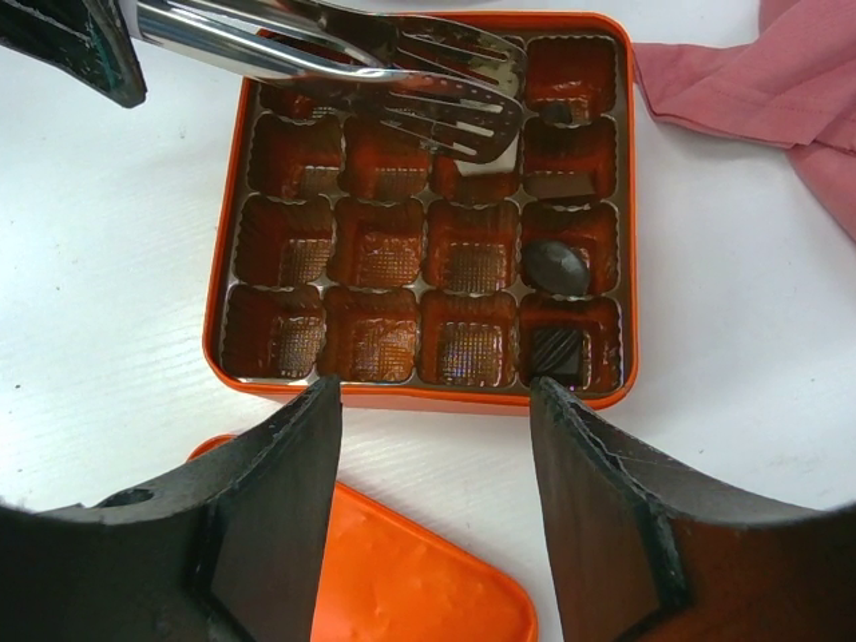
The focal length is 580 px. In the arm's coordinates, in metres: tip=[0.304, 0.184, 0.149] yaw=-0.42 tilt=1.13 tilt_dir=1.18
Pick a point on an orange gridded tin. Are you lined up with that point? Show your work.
Orange gridded tin: pixel (381, 293)
Where the gripper would land if it went straight down: (452, 425)
Error right in the image ~ -0.032 m
Error up in the image ~ 0.059 m
Image right, in the arm's axes = (cos(yaw), sin(yaw)) = (cos(-0.42), sin(-0.42)) = (0.913, -0.408)
Image up, in the arm's axes = (-sin(yaw), cos(yaw)) = (0.408, 0.913)
Move = error right * image right + error up * image up = -0.032 * (0.913, -0.408) + 0.059 * (0.408, 0.913) = (-0.005, 0.067) m
Goal = tip + move = (0.304, 0.184) + (-0.005, 0.067) = (0.299, 0.251) m
Distance to move = sqrt((-0.005)**2 + 0.067**2) = 0.067 m
Lined up (within 0.02 m)? 0.067 >= 0.02, so no
